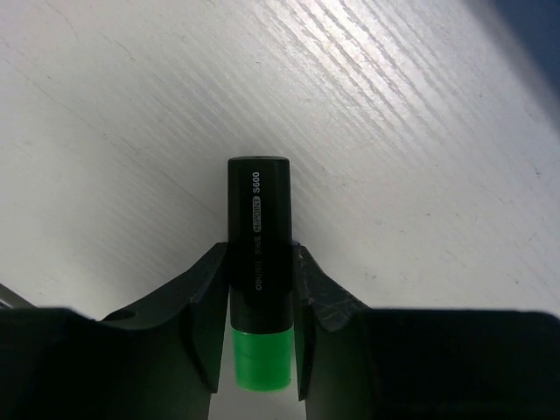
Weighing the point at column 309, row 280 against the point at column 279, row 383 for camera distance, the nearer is the point at column 309, row 280.
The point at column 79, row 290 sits 158 mm from the camera.
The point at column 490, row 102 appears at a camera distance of 131 mm.
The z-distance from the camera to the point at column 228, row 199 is 137 mm.
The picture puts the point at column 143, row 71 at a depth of 128 mm.
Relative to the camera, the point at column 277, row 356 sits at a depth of 136 mm.
